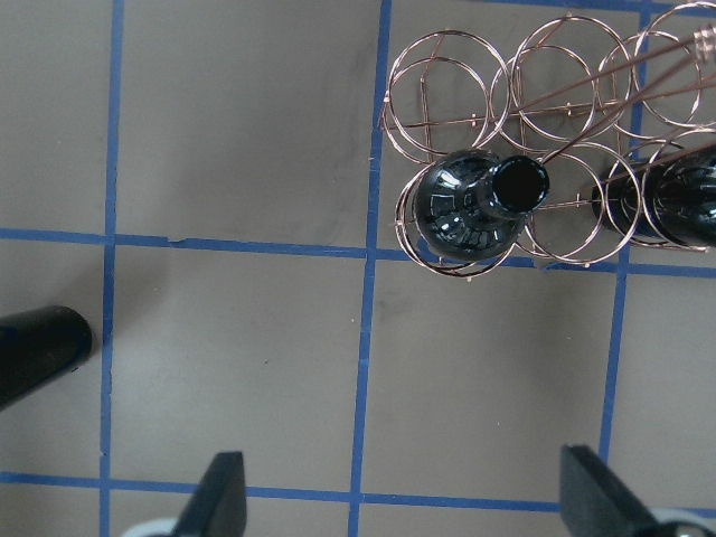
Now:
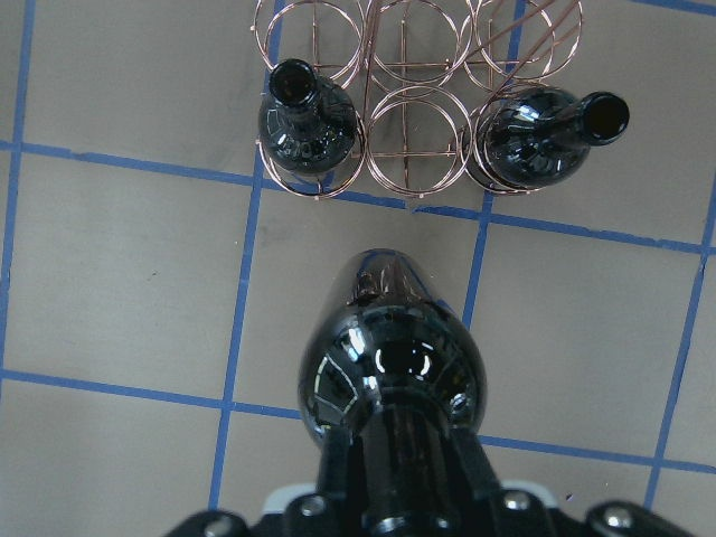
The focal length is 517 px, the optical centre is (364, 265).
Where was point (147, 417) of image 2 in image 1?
[268, 518]
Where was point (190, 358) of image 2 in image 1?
[311, 450]
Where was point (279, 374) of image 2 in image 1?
[408, 459]
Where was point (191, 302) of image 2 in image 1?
[308, 389]
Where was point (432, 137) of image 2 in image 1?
[557, 186]
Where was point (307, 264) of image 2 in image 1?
[431, 337]
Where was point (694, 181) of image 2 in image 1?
out of view
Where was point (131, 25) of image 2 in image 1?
[224, 99]
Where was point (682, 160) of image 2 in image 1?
out of view
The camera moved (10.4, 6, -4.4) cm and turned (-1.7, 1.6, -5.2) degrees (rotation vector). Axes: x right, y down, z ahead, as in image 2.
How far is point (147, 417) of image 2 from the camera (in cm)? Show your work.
Match in image 1: (268, 518)
Lens distortion: small
Corrected for the turn = (268, 518) rotated by (1.7, -1.6, 5.2) degrees = (233, 491)
Disparity in x = 233 - 147 = 86 px
Pixels from centre = 233 - 364 = -131 px
Depth = (focal length × move right - pixels from centre × move ahead) / disparity = (517 × 10.4 - (-131) × (-4.4)) / 86 = (5376.8 - 576.4) / 86 = 4800.4 / 86 = 55.8 cm
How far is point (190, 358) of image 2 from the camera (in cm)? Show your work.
Match in image 1: (311, 450)
Lens distortion: small
Corrected for the turn = (311, 450) rotated by (1.7, -1.6, 5.2) degrees = (281, 427)
Disparity in x = 281 - 190 = 91 px
Pixels from centre = 281 - 364 = -83 px
Depth = (focal length × move right - pixels from centre × move ahead) / disparity = (517 × 10.4 - (-83) × (-4.4)) / 91 = (5376.8 - 365.2) / 91 = 5011.6 / 91 = 55.1 cm
